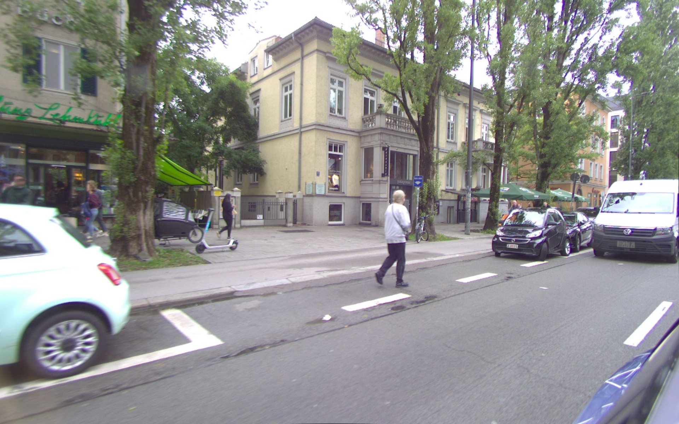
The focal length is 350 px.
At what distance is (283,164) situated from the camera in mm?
22003

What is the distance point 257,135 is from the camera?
24.7 metres

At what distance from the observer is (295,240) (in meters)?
12.6

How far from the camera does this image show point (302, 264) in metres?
8.35

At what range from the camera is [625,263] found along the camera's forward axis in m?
9.65

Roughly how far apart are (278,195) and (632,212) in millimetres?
14814

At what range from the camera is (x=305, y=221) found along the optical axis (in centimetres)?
2003

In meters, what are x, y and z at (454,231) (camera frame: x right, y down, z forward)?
(6.35, 1.20, 18.62)

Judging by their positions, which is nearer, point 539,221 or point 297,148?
point 539,221

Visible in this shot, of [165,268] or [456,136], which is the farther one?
[456,136]

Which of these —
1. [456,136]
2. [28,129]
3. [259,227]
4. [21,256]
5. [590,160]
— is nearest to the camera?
[21,256]

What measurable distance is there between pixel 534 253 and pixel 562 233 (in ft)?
6.02

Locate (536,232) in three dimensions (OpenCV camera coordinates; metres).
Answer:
(5.88, 0.69, 10.23)

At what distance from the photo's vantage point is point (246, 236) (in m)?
13.4

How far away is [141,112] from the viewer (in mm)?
7437

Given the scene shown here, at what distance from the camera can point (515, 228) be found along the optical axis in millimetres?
10559

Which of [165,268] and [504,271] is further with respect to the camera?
[504,271]

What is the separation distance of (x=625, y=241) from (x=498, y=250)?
357 centimetres

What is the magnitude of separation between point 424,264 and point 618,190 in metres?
8.15

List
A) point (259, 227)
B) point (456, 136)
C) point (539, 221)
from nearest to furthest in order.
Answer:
1. point (539, 221)
2. point (259, 227)
3. point (456, 136)

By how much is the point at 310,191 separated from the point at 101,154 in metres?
12.3

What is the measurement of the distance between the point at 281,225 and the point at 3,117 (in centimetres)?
1121

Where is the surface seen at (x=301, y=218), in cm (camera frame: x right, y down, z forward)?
(-192, 61, 2012)
